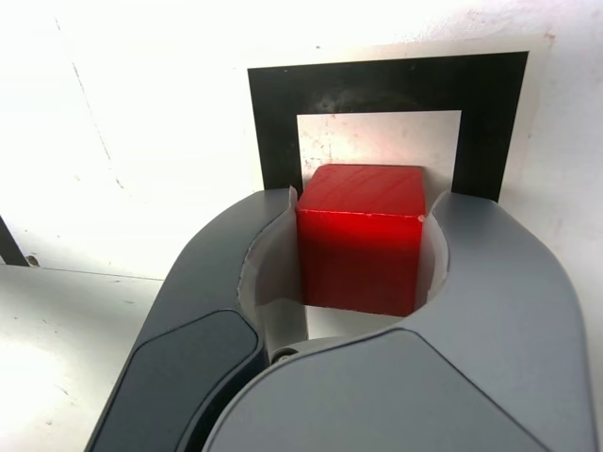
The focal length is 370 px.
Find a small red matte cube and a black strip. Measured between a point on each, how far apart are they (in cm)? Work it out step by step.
Small red matte cube: pixel (361, 212), depth ≈ 11.1 cm
Black strip: pixel (480, 85), depth ≈ 12.6 cm
Difference in the image plane ≈ 6.3 cm
Depth difference = 12.6 − 11.1 = 1.5 cm
Straight-line distance = √(difference in the image plane² + depth difference²) = √(6.3² + 1.5²) = 6.5 cm
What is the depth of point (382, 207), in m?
0.113
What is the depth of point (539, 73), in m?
0.121
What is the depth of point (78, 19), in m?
0.147
